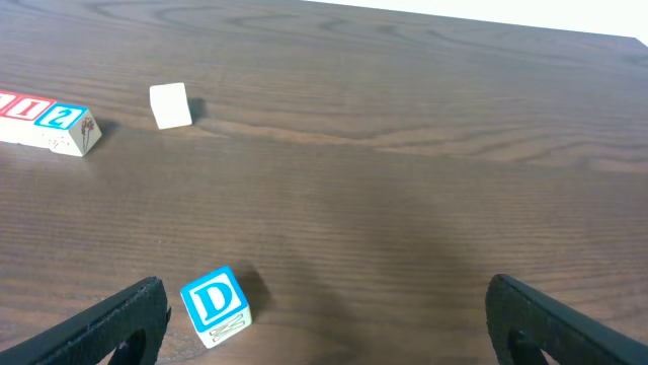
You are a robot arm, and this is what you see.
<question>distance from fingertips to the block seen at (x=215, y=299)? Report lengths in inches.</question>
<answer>It measures 4 in.</answer>
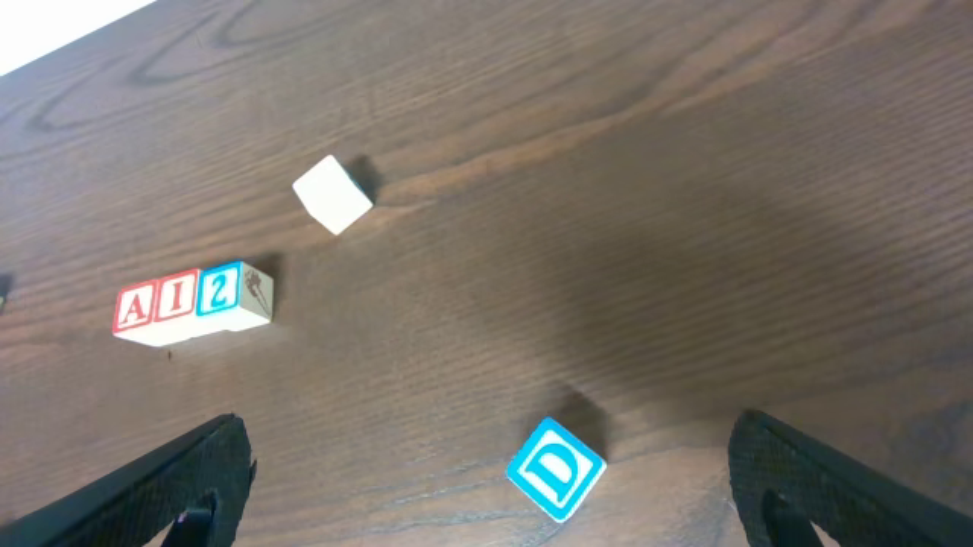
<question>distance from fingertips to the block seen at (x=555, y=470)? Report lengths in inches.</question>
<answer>It measures 5 in.</answer>
